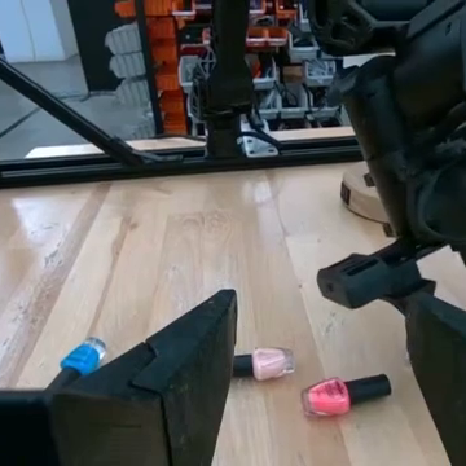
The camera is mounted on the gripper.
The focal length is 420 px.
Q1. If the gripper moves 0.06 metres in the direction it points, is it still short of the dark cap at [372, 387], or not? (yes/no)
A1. Yes.

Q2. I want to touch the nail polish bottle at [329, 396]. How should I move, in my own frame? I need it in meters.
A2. Right by 0.02 metres, down by 0.15 metres and forward by 0.13 metres.

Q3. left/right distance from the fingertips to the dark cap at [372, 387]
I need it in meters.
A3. Right by 0.05 metres.

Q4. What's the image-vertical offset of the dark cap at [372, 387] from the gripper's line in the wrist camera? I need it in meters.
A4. Down by 0.15 metres.

